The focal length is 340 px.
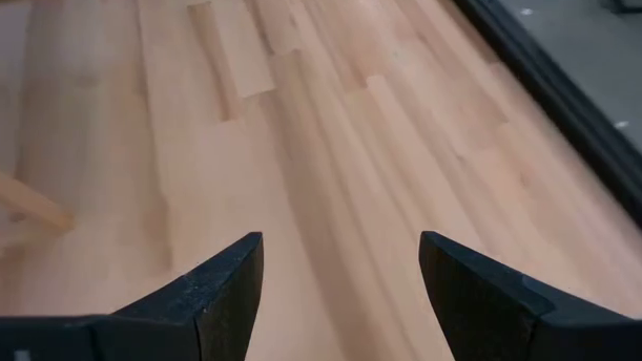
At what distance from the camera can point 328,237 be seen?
0.292 m

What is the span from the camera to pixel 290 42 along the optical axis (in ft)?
1.330

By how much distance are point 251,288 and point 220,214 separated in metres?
0.226

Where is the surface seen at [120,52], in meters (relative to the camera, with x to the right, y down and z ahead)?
(-0.239, -0.152, 0.400)

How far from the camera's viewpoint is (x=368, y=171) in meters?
0.323

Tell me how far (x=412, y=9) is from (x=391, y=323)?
37.3 centimetres

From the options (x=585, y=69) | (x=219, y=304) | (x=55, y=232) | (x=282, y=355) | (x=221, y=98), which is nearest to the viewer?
(x=219, y=304)

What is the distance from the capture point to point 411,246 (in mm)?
289

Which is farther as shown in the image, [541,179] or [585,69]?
[585,69]

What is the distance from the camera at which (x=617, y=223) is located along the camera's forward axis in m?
0.298

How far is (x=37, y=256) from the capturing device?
285 millimetres

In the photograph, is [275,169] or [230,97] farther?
[230,97]

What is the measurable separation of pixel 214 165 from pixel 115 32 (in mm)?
247

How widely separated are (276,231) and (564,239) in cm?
24.7

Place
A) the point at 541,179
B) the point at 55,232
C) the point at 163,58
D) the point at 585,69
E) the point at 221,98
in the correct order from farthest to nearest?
the point at 585,69
the point at 163,58
the point at 221,98
the point at 541,179
the point at 55,232

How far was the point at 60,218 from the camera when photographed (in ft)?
0.942

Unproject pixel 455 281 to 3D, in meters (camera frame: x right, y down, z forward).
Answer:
(0.034, 0.025, 0.085)

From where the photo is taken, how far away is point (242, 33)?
1.358 ft

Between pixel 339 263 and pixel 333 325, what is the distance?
0.159 feet

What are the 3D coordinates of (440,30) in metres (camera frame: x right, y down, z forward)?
(0.144, -0.180, 0.413)

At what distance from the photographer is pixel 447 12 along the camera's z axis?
16.91 inches

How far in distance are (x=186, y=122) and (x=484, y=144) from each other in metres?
0.302

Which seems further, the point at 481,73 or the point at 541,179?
the point at 481,73
